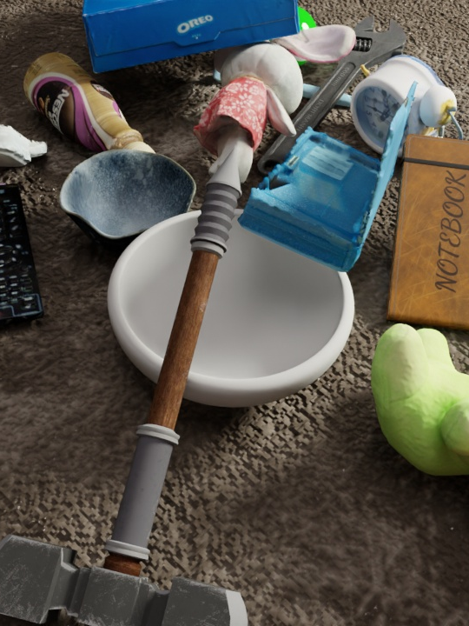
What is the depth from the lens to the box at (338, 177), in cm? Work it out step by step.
Opposite edges: (415, 83), (335, 269)
Actual size across the view ≈ 16.0 cm
Size in pixels = √((415 - 335)² + (269 - 83)²) = 202 px
Focal length ≈ 800 px
Depth = focal length · actual size / size in pixels = 800 · 16.0 / 202 = 63.4 cm
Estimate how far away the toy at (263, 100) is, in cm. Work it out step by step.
Opposite edges: (319, 26), (216, 181)
Actual size across the view ≈ 17.6 cm
Size in pixels = √((319 - 216)² + (181 - 26)²) = 186 px
Depth = focal length · actual size / size in pixels = 800 · 17.6 / 186 = 75.7 cm
